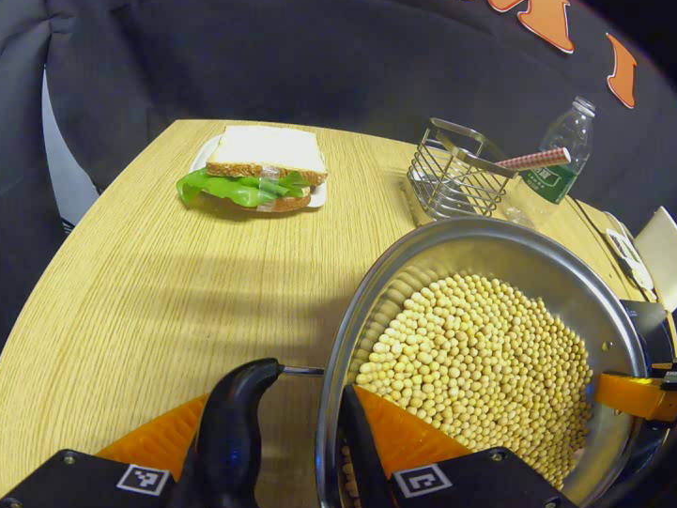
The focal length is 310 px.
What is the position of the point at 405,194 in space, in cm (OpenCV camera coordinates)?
(7.9, -7.7, 33.6)

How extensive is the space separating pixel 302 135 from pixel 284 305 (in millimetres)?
220

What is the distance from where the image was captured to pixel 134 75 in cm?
38.2

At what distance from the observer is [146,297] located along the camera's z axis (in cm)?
16.9

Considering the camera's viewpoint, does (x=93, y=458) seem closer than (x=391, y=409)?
Yes

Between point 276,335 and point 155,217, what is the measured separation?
16.2 cm

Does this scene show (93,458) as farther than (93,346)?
No

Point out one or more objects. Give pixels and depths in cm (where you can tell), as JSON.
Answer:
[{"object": "steel pot", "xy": [485, 233], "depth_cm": 18.6}, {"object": "water bottle", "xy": [553, 183]}, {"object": "wire basket", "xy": [457, 177]}, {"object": "plate", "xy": [318, 196], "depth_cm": 28.0}]

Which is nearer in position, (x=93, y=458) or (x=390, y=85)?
(x=93, y=458)

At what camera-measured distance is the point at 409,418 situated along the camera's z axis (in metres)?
0.103

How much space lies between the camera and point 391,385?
150 millimetres

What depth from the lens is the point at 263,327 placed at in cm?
17.8

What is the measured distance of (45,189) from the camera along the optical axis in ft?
1.088

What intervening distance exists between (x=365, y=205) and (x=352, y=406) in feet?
0.758

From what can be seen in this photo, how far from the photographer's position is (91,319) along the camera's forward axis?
0.471 ft

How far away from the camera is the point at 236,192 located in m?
0.228

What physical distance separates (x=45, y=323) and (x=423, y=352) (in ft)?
0.832

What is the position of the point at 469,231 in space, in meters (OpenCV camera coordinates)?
(0.086, -0.017, 0.182)
